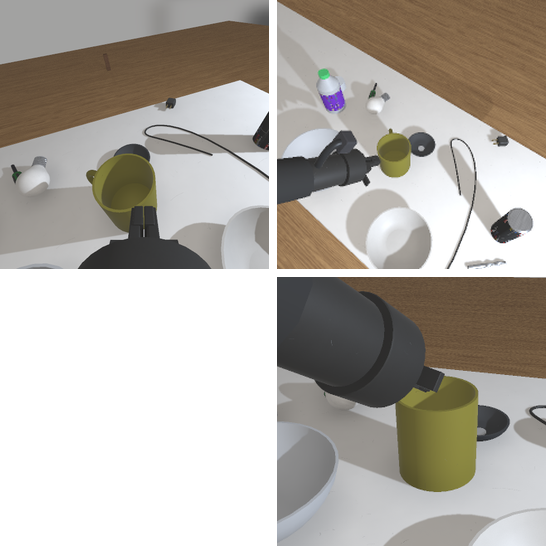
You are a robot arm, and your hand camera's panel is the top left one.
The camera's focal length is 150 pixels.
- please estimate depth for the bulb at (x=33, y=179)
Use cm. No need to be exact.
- About 29 centimeters.
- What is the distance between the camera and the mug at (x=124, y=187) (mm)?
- About 298 millimeters.
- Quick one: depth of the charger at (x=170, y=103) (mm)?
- About 463 millimeters.
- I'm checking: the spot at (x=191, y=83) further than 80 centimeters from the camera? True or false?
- True.
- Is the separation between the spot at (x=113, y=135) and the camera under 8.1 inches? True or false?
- False.
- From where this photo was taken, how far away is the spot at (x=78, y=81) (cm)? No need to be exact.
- About 236 centimeters.
